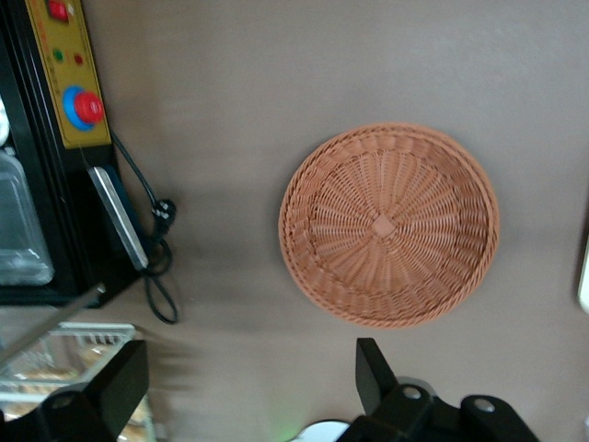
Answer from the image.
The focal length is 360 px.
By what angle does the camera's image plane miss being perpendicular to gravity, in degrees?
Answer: 19 deg
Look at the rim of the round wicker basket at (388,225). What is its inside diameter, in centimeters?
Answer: 27.4 centimeters
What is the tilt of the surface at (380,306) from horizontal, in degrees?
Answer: 56 deg
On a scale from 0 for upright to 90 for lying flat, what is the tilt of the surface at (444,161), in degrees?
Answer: 33 deg
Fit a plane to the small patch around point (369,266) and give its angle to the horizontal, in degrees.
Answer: 1 deg
